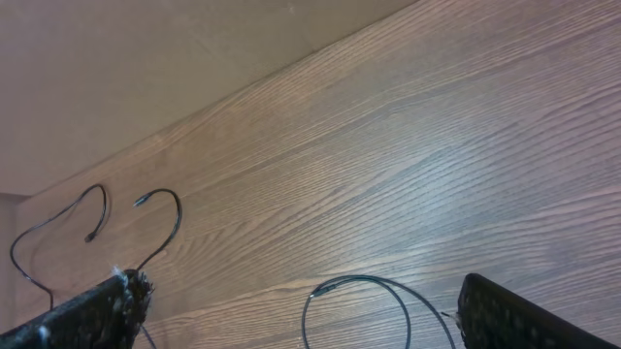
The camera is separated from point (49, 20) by 39.6 cm.
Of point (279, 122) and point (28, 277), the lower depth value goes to point (279, 122).
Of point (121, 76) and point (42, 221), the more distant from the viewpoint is point (42, 221).
